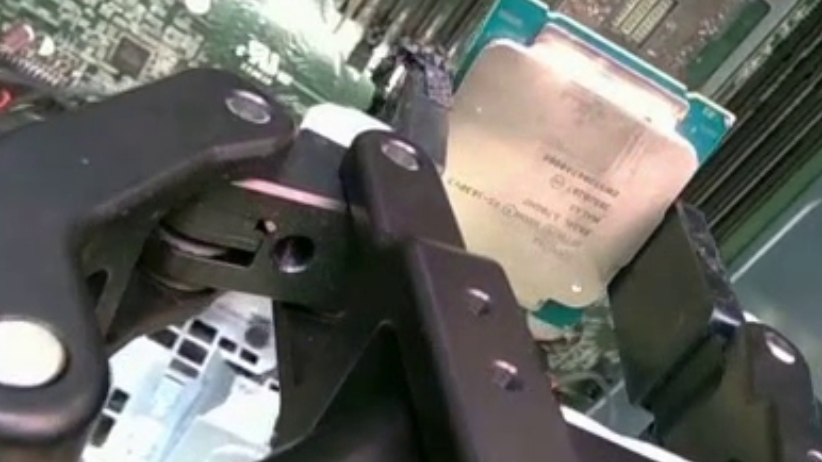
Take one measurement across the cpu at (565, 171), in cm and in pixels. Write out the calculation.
Physical size ≈ 4.4 cm
Opposite edges: (452, 98), (654, 229)
Apparent size = √((654 − 452)² + (229 − 98)²) = 241 px
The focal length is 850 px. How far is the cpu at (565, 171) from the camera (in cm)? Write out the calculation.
Distance from the camera = focal length × physical size / apparent size = 850 × 4.4 / 241 = 15.5 cm
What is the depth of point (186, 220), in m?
0.101
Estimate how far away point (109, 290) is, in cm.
9.1
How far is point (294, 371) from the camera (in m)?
0.109
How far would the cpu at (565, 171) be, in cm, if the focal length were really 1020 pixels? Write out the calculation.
Distance from the camera = focal length × physical size / apparent size = 1020 × 4.4 / 241 = 18.6 cm
